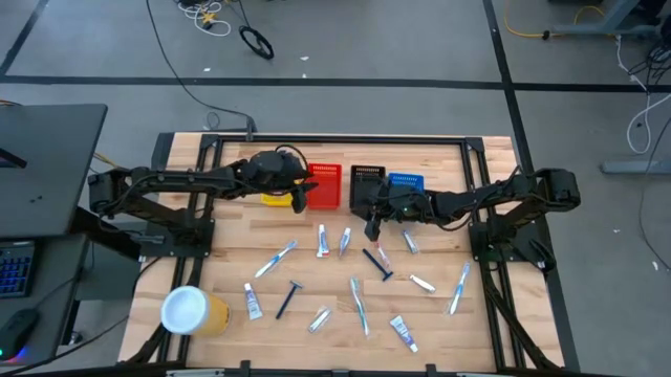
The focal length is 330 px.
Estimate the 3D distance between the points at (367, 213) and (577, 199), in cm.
45.8
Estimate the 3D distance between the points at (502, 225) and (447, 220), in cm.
19.1
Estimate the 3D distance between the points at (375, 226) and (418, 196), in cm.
15.3
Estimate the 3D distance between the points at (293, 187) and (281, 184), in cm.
3.7
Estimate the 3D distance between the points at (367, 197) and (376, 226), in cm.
10.5
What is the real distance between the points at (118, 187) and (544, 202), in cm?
88.0
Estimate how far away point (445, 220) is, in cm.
80.2
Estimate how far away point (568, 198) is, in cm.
65.8
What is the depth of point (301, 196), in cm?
84.9
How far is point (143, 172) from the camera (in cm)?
68.7
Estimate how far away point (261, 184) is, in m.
0.830
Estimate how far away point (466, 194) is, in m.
0.774
